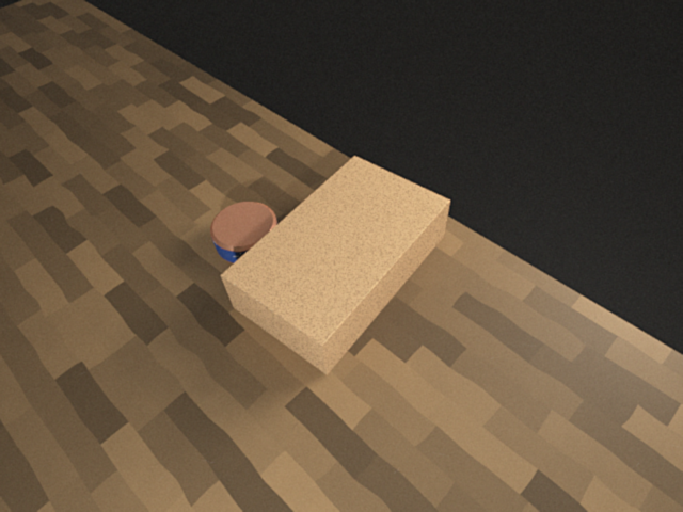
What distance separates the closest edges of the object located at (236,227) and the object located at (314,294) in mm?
18
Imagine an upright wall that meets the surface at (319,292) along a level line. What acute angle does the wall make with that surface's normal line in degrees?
0
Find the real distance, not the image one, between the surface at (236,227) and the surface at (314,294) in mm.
168
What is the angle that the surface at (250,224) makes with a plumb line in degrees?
90
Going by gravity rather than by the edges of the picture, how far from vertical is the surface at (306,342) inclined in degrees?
0
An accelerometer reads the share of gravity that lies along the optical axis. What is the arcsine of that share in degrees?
51
